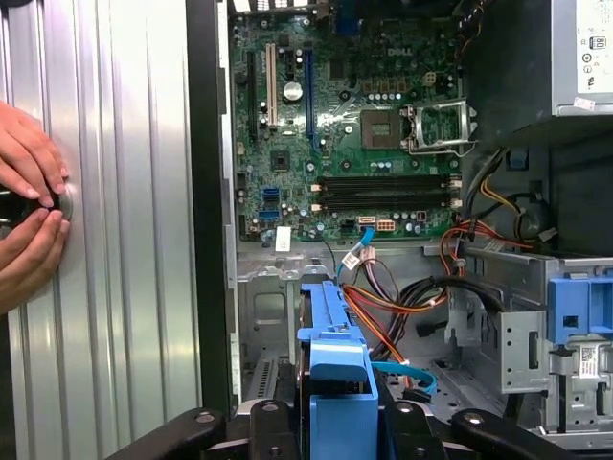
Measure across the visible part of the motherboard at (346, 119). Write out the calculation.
Actual size ≈ 23.4 cm
Edge pixels: (345, 24), (349, 239)
Apparent size = √((349 − 345)² + (239 − 24)²) = 215 px
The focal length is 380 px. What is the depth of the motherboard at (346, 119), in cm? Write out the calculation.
Depth = focal length × actual size ÷ apparent size = 380 × 23.4 ÷ 215 = 41.4 cm
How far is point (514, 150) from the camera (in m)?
0.426
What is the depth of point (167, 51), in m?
0.426
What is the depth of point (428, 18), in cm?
40.5
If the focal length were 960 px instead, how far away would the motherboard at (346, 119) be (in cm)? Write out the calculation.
Depth = focal length × actual size ÷ apparent size = 960 × 23.4 ÷ 215 = 104.5 cm
